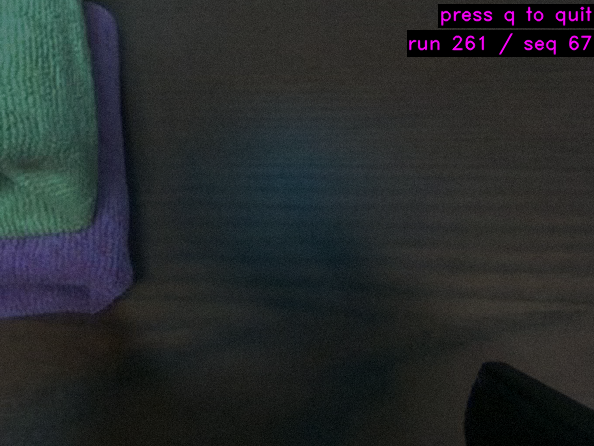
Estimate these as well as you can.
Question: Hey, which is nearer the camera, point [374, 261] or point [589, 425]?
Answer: Point [589, 425].

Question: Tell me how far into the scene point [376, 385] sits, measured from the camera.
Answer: 0.186 m.

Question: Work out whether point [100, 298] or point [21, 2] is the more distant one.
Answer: Point [100, 298].

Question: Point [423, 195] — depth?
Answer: 0.221 m.

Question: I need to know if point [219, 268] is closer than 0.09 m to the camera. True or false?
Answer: False.

